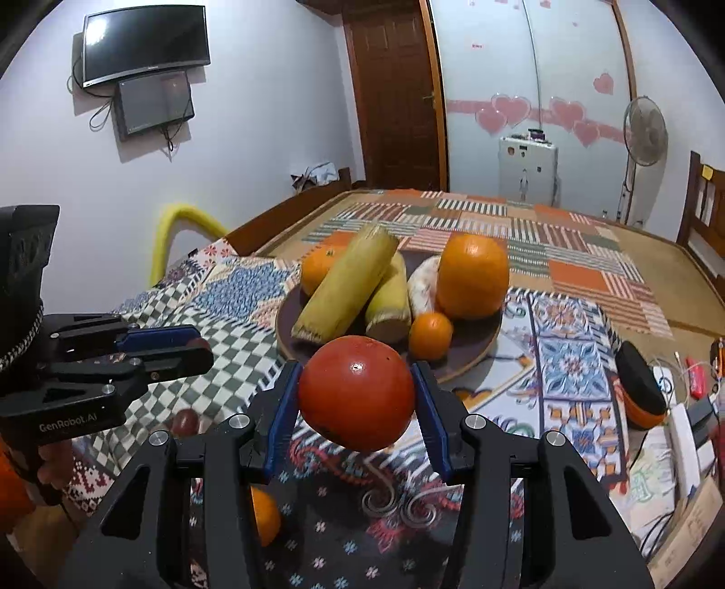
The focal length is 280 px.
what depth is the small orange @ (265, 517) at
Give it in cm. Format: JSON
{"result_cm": 10.2}
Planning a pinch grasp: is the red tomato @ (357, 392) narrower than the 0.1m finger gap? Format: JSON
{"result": true}
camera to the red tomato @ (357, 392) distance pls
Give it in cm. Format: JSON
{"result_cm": 9.1}
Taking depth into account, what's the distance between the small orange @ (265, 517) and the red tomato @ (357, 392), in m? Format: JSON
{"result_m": 0.088}
